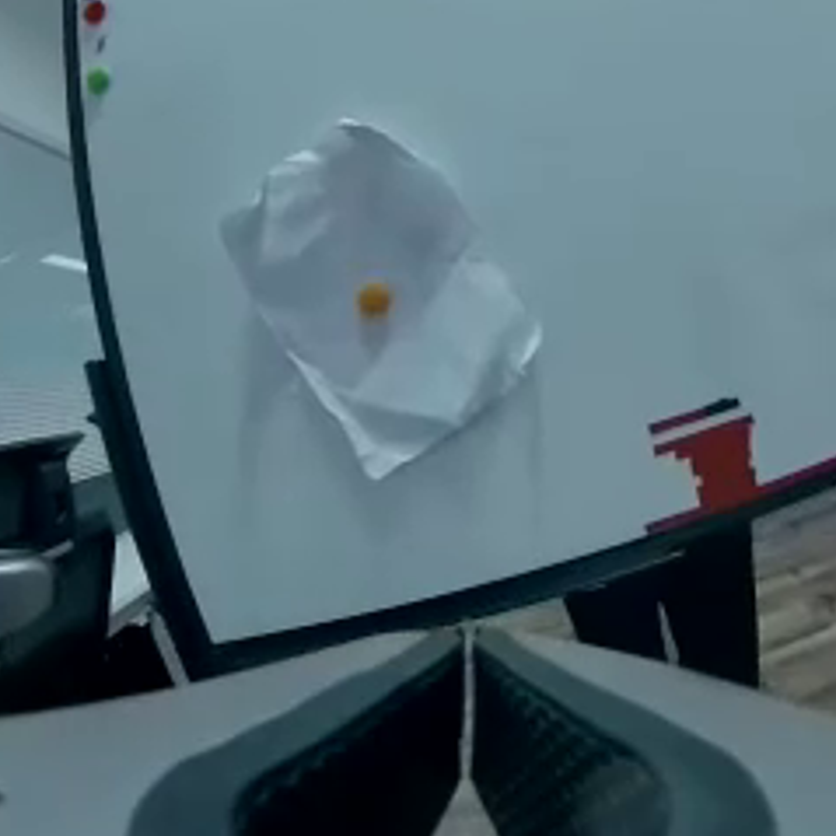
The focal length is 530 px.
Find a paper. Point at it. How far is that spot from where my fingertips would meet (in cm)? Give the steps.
Where the fingertips would meet: at (434, 621), depth ≈ 10.7 cm
Paper: at (355, 215), depth ≈ 46.3 cm
Ahead = object depth - fingertip depth = 46.3 - 10.7 = 35.6 cm
Right of the fingertips ≈ -9.5 cm
Down from the fingertips ≈ -19.7 cm
Total distance = √(ahead² + right² + down²) = √(35.6² + (-9.5)² + (-19.7)²) = 41.8 cm
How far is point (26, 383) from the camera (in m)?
1.568
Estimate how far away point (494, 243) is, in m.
0.469
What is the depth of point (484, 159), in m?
0.468
